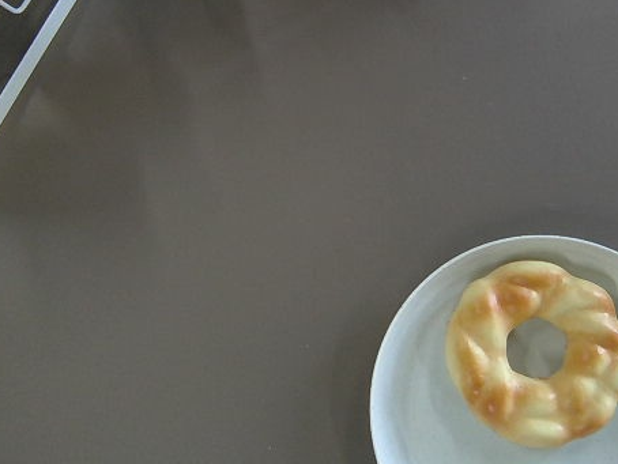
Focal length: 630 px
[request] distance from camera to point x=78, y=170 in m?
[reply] 0.428
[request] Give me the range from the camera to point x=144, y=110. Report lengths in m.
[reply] 0.429
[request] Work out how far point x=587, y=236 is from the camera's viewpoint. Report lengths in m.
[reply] 0.381
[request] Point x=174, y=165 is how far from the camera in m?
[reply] 0.420
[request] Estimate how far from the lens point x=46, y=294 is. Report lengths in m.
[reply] 0.417
